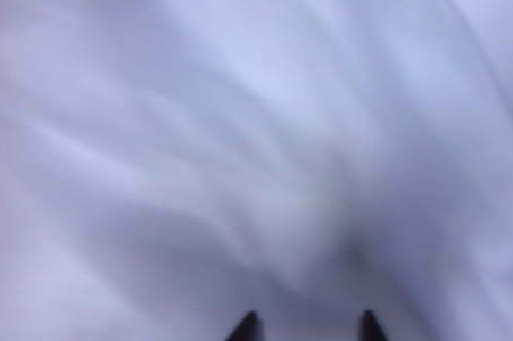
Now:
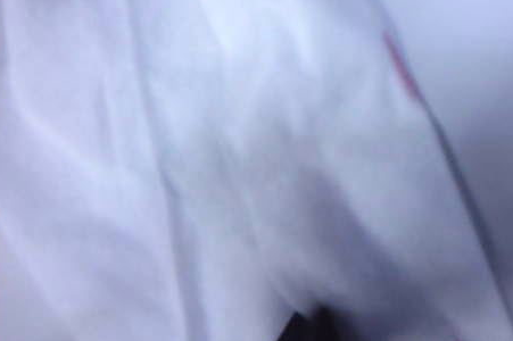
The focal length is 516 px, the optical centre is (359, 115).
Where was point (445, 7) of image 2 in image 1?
out of view
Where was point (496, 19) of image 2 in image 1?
out of view
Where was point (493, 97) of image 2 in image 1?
out of view
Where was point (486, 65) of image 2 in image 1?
out of view
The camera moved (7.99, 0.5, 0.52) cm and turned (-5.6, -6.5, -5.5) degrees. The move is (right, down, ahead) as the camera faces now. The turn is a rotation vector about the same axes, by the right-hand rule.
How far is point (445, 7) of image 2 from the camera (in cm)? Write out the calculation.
In image 1: out of view, so can't triangulate
Depth by eye: about 9.0 cm
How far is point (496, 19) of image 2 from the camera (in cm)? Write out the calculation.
In image 1: out of view, so can't triangulate
Depth by eye: about 8.8 cm
